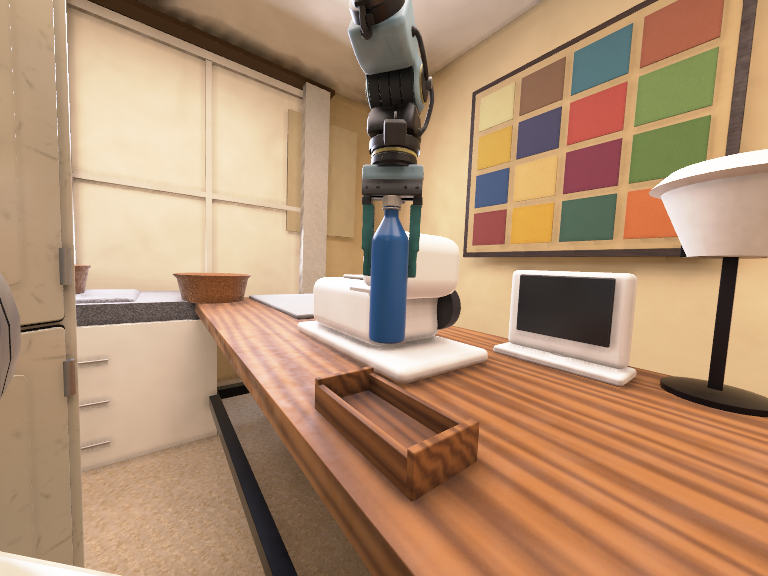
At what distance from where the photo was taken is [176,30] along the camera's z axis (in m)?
2.009

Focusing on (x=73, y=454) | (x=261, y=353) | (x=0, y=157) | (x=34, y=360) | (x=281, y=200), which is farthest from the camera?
(x=281, y=200)

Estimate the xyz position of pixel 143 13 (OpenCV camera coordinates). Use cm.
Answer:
(-155.5, -177.5, 188.0)

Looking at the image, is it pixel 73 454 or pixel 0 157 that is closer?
pixel 0 157

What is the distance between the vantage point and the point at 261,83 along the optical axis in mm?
2402

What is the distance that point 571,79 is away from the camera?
159.6 cm

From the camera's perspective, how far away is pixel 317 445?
37.6cm

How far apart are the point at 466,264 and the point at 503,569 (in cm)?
215.9

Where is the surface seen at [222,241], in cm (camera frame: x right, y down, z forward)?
(-128.9, -37.1, 232.0)

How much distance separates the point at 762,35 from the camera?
1.152 metres

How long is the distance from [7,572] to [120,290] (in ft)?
7.268

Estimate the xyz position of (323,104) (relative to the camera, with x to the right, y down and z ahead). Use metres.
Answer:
(-0.547, -1.659, 2.629)

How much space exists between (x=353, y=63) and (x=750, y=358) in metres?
3.055

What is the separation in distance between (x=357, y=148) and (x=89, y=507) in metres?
3.136

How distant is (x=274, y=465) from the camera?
56.98 inches

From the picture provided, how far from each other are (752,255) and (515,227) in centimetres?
138.8

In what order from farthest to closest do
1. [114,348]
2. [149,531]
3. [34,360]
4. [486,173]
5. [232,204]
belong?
[232,204] > [486,173] > [114,348] > [149,531] > [34,360]

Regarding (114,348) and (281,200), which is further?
(281,200)

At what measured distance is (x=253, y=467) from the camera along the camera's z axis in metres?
1.427

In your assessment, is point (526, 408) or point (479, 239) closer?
point (526, 408)

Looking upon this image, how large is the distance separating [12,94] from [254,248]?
7.891 feet

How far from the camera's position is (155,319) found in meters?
1.494

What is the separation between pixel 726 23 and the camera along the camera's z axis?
3.804 feet
